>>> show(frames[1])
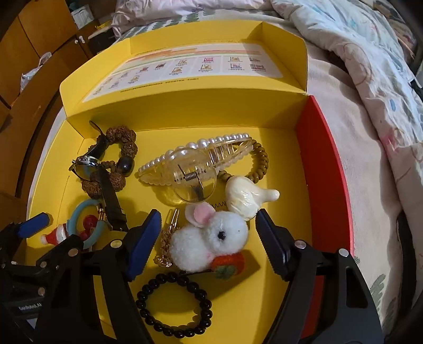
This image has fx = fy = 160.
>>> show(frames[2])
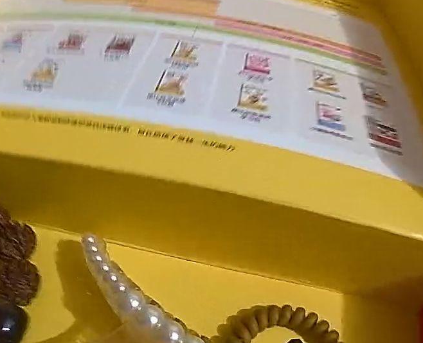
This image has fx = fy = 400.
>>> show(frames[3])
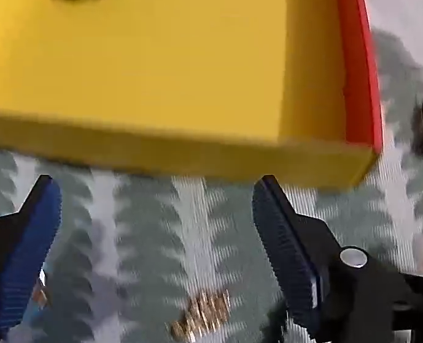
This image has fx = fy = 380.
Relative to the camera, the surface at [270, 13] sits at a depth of twenty-seven centimetres.
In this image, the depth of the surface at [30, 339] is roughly twenty-two centimetres.
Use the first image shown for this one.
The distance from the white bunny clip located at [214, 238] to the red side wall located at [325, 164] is ten centimetres.
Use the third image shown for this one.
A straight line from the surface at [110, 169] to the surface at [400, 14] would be twenty-six centimetres long.
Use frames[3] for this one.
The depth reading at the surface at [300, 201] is twenty-two centimetres.
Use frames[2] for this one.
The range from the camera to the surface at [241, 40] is twenty-one centimetres.
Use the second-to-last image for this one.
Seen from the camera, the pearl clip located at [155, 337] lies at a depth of twelve centimetres.
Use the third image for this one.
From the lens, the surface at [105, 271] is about twenty-three centimetres away.
